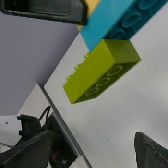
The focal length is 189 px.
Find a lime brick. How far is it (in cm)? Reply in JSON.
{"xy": [102, 69], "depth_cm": 13.1}
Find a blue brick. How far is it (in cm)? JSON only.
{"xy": [127, 17], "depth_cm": 11.4}
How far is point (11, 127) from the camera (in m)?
0.463
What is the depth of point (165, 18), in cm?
46.2
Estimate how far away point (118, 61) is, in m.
0.126
